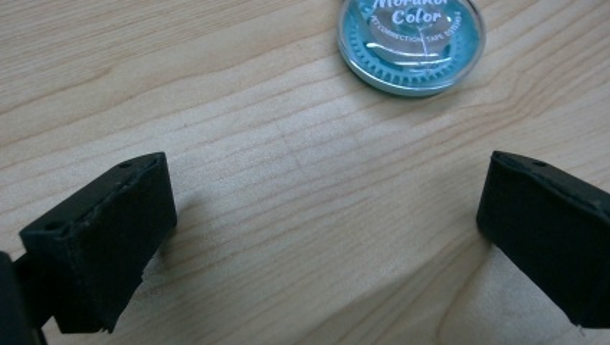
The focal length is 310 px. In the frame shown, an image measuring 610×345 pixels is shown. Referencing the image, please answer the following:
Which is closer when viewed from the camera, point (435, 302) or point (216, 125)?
point (435, 302)

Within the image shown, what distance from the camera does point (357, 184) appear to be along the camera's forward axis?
100mm

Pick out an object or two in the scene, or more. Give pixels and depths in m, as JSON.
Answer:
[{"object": "tape", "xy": [410, 43], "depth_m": 0.105}]

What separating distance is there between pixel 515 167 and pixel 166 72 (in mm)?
115

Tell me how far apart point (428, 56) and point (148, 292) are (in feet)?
0.372

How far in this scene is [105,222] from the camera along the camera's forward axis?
0.199ft

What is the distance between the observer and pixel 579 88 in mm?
115

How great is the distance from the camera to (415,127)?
10.8cm

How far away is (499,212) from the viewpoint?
0.254 ft

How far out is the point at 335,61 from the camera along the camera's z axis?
0.387 ft

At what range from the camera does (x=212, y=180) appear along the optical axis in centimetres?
10.0

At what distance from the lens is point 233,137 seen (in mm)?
105

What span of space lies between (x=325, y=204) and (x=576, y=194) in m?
0.059

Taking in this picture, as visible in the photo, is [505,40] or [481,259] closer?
[481,259]

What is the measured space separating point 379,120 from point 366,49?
0.025m

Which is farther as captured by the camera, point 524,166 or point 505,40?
point 505,40

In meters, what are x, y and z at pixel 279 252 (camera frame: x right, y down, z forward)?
(-0.007, 0.023, 0.091)

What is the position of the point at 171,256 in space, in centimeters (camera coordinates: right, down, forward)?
(-3.9, 2.4, 9.1)
